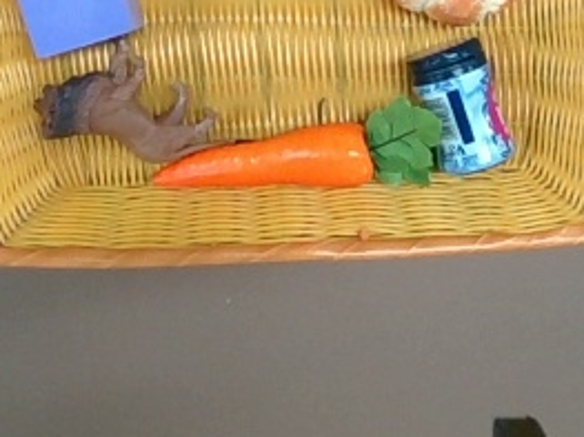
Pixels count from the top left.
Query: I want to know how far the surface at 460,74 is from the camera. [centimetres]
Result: Close to 51.6 centimeters.
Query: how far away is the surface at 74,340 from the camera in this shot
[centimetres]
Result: Approximately 60.3 centimeters.
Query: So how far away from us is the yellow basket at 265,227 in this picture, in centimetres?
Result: Roughly 53.7 centimeters from the viewpoint.
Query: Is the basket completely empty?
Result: No, it holds several things.
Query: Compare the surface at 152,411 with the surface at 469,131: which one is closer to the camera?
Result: The surface at 469,131, it seems.
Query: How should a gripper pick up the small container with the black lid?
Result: Grip it gently around the sides of its body, and avoid pulling on the lid alone in case it comes loose.
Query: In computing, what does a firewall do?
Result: It filters network traffic to block unwanted connections.
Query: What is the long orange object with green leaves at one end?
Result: It is a carrot, probably a toy or artificial one.
